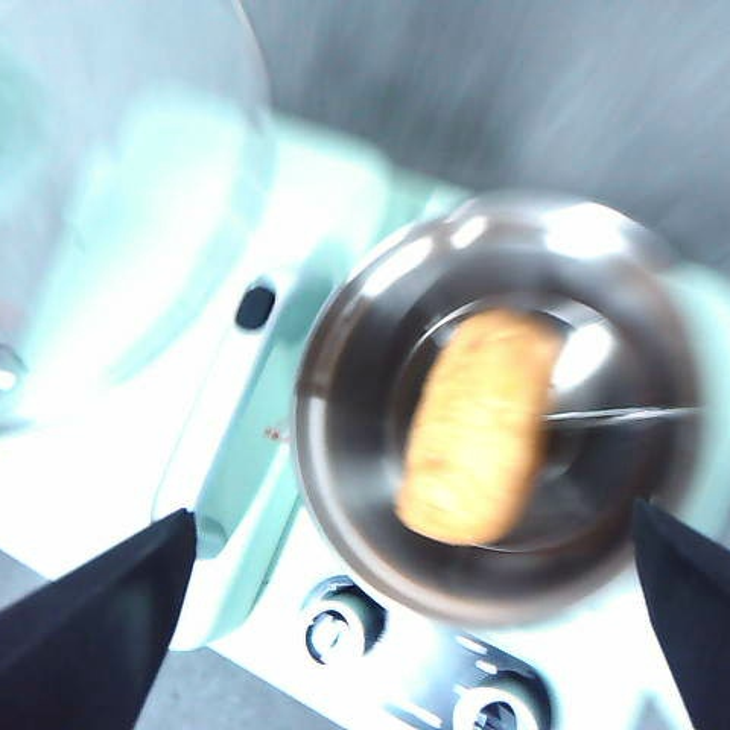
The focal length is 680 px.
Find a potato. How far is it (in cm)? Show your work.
Location: (476, 425)
Edge pixels: (453, 545), (507, 311)
Apparent size = sqrt((507 - 453)^2 + (545 - 311)^2) = 240 px
Physical size: about 9.0 cm
Depth = focal length * physical size / apparent size = 680 * 9.0 / 240 = 25.5 cm
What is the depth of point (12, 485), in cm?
36.1
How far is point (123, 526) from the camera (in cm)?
34.0
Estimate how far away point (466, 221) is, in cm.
24.6
